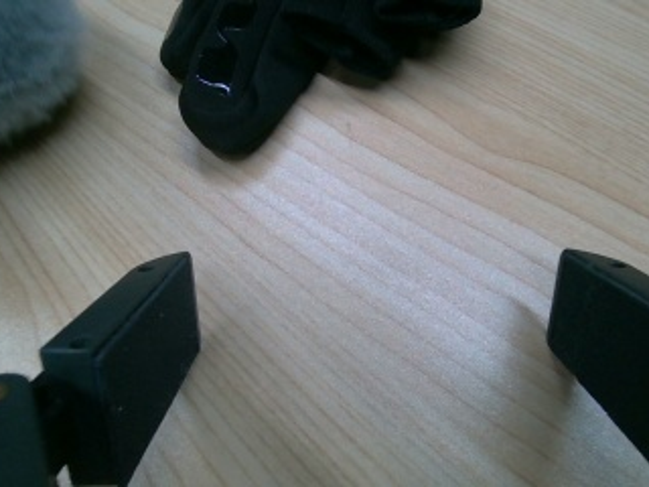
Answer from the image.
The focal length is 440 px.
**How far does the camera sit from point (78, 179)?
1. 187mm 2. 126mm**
2.

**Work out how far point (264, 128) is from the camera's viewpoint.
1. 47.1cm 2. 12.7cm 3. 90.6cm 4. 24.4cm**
2.

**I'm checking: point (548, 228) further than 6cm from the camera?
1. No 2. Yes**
2.

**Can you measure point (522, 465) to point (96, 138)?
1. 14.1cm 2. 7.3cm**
1.

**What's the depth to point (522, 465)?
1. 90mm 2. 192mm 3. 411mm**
1.

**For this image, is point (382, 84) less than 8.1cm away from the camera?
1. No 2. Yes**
1.

